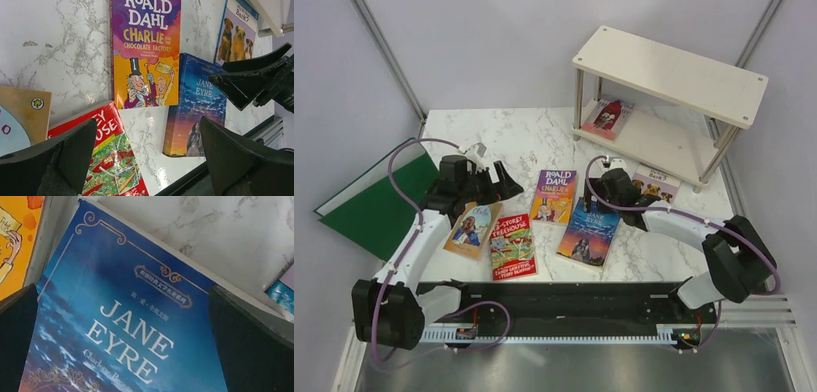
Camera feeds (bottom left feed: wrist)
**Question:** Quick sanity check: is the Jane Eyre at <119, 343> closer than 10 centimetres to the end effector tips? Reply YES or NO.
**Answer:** YES.

